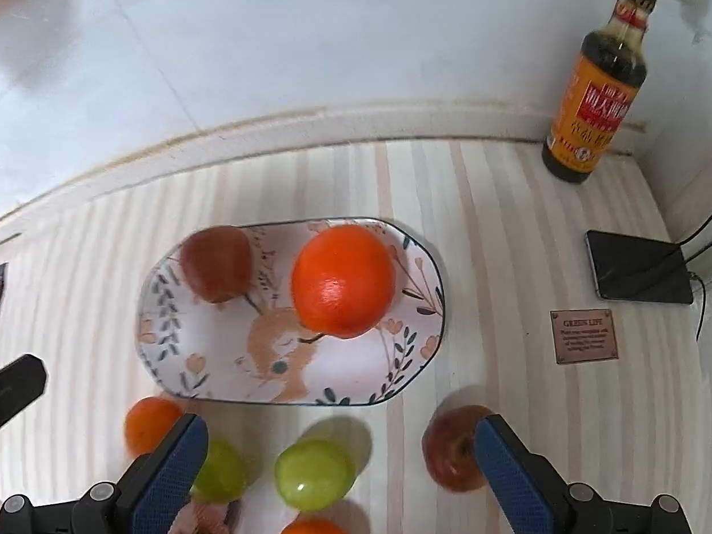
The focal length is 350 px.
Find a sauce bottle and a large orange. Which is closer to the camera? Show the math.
Sauce bottle: at (600, 92), depth: about 19.3 cm
Large orange: at (344, 282), depth: about 23.2 cm
Compare the depths: 19.3 < 23.2
Closer to the camera: sauce bottle
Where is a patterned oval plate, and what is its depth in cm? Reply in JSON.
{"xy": [206, 366], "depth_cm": 30.4}
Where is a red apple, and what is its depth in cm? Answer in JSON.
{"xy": [217, 272], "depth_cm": 27.2}
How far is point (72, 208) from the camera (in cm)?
41.5
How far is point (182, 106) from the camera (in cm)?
30.1
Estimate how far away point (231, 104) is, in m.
0.312
